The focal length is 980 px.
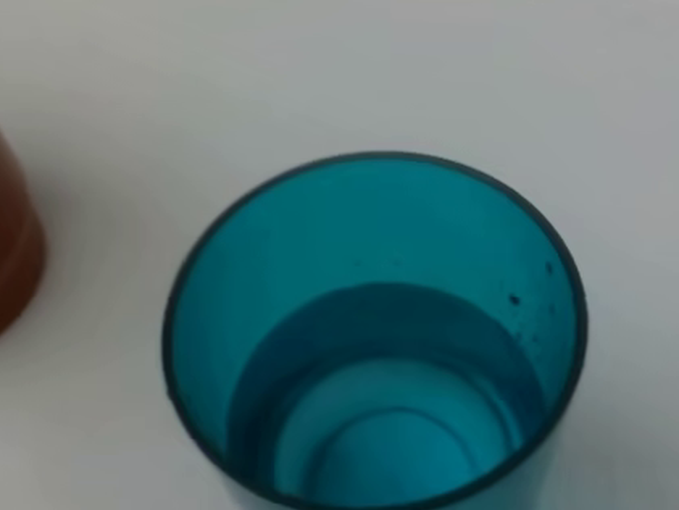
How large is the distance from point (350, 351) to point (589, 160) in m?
0.11

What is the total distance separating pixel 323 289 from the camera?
0.676 ft

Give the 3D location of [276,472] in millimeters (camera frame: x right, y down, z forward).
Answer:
(-14, 49, 222)

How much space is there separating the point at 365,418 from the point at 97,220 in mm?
110

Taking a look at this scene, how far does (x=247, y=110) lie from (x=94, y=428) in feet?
0.37

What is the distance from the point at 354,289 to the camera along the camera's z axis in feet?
0.69

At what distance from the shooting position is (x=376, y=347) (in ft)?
0.73

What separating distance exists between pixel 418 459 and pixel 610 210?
0.328ft

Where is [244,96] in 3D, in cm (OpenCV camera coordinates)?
(-3.0, -5.1, 31.4)

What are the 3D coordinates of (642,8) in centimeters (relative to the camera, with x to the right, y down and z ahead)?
(9.7, -7.9, 32.5)

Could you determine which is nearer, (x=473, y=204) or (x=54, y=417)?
(x=473, y=204)

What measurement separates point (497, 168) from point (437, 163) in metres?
0.12

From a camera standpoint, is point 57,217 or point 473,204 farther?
point 57,217

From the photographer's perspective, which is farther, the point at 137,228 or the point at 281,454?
the point at 137,228

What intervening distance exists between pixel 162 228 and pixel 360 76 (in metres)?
0.08

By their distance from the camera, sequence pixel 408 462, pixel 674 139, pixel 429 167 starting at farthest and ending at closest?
pixel 674 139, pixel 408 462, pixel 429 167

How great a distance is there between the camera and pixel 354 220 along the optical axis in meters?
0.19

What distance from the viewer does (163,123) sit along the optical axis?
31.0 centimetres

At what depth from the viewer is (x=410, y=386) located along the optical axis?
9.07 inches

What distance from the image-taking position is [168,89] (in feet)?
1.04

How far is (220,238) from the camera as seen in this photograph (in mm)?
172

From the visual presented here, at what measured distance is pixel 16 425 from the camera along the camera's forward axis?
25.9 centimetres

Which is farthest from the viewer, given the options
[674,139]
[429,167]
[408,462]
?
[674,139]
